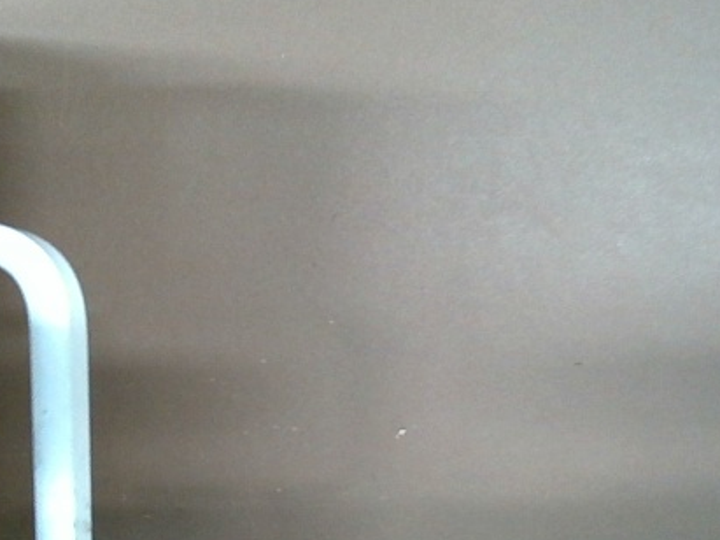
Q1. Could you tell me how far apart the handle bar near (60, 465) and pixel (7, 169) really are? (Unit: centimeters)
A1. about 18.5 cm

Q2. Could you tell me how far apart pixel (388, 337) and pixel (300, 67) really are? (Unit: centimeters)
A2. about 11.1 cm

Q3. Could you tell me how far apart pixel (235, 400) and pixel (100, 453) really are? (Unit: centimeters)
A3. about 5.9 cm

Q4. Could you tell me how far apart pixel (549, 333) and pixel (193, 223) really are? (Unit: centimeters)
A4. about 14.8 cm

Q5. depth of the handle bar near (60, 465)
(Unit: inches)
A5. about 4.6 in

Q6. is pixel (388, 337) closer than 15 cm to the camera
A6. no

